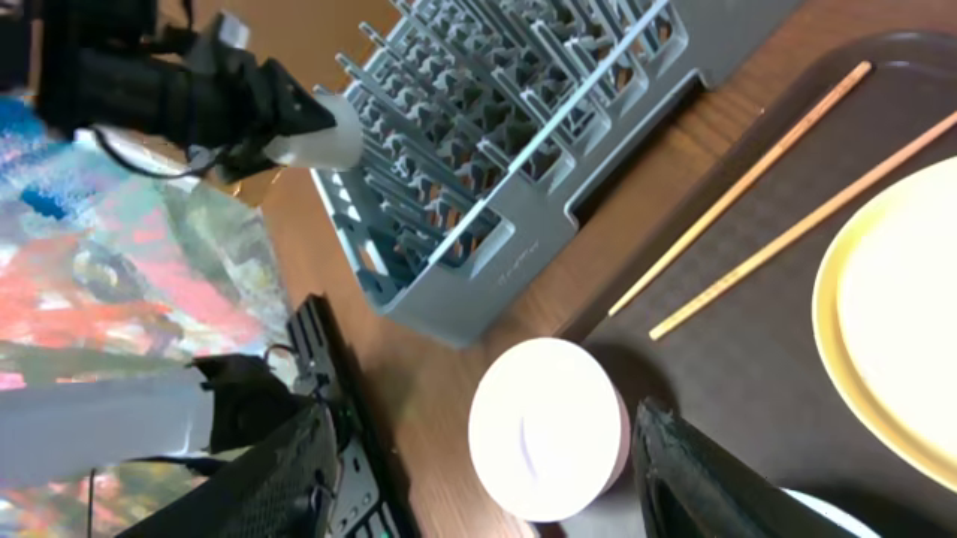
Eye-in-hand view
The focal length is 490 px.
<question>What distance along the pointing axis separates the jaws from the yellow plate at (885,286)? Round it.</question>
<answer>around 17 centimetres</answer>
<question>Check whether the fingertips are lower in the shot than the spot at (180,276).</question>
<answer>yes</answer>
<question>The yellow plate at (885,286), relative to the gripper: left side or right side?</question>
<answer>right</answer>
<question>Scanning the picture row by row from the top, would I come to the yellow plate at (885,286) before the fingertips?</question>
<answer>yes</answer>
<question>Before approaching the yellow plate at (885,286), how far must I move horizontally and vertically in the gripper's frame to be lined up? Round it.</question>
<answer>right by 23 centimetres, down by 5 centimetres</answer>
